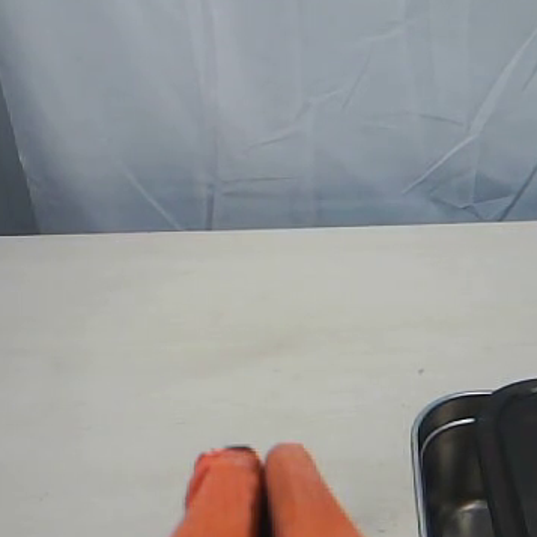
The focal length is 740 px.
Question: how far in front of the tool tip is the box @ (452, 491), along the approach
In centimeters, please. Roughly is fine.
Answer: 21

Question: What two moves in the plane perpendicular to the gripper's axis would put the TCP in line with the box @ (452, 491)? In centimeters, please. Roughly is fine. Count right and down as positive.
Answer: [+10, +14]

